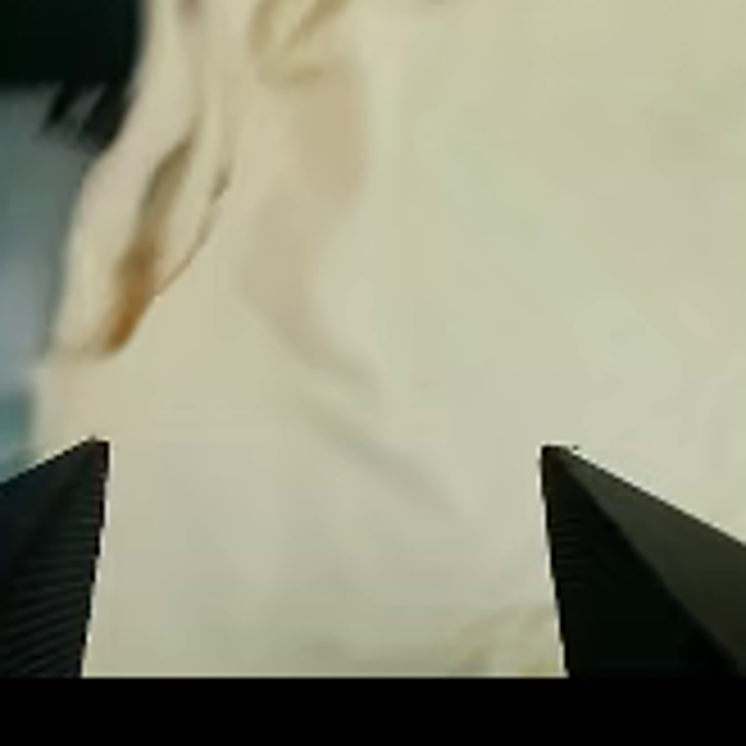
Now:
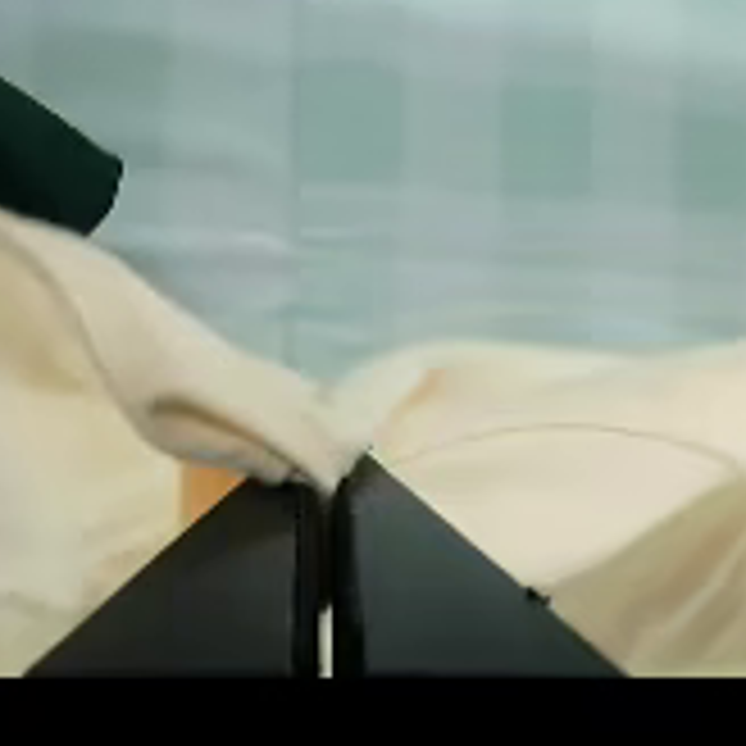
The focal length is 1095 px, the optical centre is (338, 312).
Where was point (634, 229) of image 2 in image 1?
out of view
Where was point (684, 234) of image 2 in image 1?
out of view
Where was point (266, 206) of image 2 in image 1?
out of view
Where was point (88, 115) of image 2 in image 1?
out of view
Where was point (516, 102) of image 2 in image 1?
out of view
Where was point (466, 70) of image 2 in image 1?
out of view
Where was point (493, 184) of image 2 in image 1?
out of view
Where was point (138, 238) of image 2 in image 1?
out of view
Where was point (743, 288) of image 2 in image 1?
out of view
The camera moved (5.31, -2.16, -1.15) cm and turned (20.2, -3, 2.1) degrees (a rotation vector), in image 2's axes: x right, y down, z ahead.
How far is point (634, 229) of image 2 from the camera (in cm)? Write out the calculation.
Same point in image 1: out of view, so can't triangulate
Depth by eye ≈ 39.1 cm
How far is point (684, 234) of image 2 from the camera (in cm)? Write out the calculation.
Same point in image 1: out of view, so can't triangulate
Depth by eye ≈ 40.2 cm
